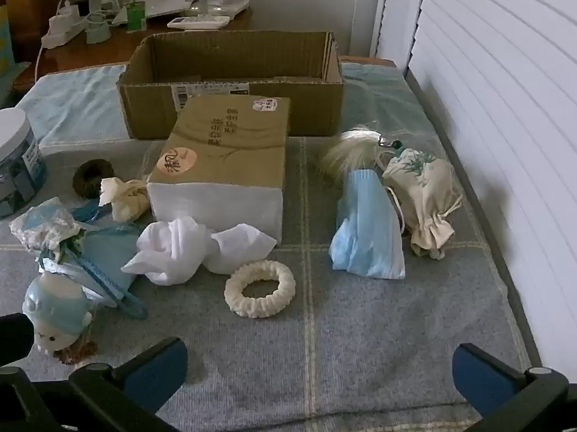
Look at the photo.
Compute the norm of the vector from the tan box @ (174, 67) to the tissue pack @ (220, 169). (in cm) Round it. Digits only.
27
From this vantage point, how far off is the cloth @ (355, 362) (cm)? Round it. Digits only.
25
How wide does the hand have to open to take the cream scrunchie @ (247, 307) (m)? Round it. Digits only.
0.05
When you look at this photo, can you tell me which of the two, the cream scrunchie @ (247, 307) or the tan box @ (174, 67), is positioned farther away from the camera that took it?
tan box
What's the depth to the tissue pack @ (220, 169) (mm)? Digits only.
274
